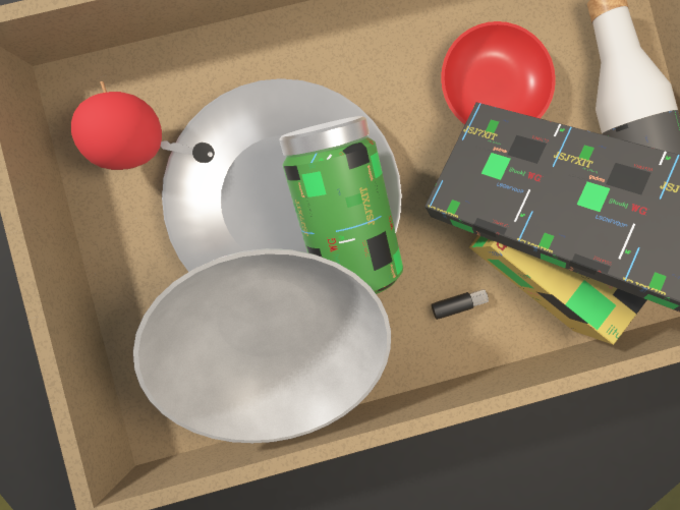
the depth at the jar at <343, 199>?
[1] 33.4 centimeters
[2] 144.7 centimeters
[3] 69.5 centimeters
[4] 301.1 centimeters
[1]
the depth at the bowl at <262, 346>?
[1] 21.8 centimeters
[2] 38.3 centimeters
[2]
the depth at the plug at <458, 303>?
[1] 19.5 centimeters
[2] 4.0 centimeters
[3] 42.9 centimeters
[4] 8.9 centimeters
[3]
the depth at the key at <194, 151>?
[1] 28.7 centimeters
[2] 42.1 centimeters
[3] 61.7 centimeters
[2]
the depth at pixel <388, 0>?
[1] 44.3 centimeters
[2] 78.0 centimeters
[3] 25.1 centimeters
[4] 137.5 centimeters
[1]
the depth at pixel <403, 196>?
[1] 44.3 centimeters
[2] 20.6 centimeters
[1]
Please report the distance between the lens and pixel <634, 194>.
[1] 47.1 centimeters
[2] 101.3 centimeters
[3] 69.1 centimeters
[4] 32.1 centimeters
[4]
